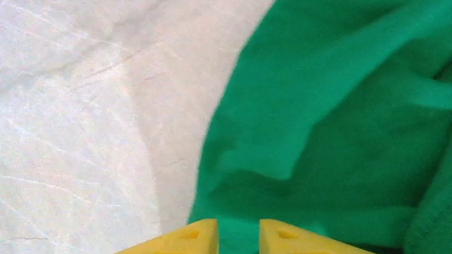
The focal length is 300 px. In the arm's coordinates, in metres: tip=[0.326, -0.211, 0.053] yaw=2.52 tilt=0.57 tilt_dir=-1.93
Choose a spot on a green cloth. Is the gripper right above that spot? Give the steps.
Green cloth: at (343, 137)
Spot straight below the gripper: (245, 223)
Error right in the picture ~ 0.037 m
Error up in the picture ~ 0.031 m
Picture right, in the arm's axes = (cos(yaw), sin(yaw)) = (cos(2.52), sin(2.52)) = (-0.813, 0.582)
Picture up, in the arm's axes = (-sin(yaw), cos(yaw)) = (-0.582, -0.813)
Move = error right * picture right + error up * picture up = 0.037 * (-0.813, 0.582) + 0.031 * (-0.582, -0.813) = (-0.048, -0.004) m
New position = tip + move = (0.326, -0.211) + (-0.048, -0.004) = (0.278, -0.215) m
Distance to move = sqrt((-0.048)**2 + (-0.004)**2) = 0.048 m
Lined up (within 0.02 m)? 0.048 >= 0.02, so no
